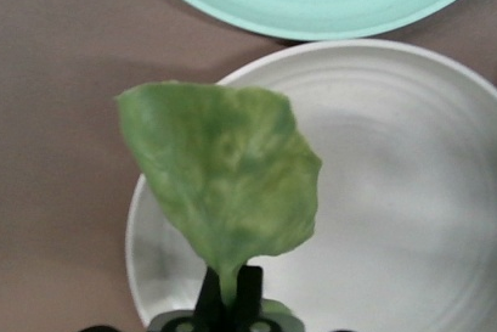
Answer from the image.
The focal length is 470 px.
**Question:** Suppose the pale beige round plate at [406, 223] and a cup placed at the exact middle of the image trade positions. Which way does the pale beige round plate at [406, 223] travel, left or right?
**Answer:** left

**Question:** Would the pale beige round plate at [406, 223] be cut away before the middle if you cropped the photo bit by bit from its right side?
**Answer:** yes

